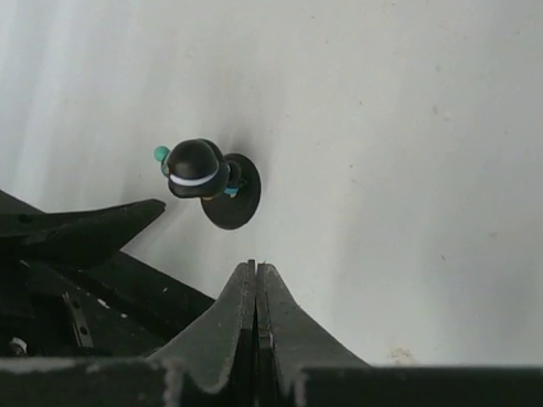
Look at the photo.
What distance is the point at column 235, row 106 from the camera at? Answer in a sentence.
It's about 12.3 inches away.
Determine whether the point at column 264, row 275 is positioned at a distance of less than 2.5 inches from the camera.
No.
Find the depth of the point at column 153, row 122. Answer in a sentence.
I'd say 14.0 inches.
